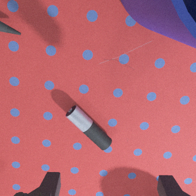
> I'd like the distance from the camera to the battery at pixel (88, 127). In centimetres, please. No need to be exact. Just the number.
20
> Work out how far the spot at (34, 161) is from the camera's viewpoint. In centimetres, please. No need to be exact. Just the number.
23
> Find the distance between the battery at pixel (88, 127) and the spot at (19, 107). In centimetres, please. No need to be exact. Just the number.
7
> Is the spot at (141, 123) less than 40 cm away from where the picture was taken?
Yes.
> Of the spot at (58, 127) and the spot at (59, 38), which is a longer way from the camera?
spot at (58, 127)
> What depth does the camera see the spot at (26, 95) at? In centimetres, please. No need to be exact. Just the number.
20
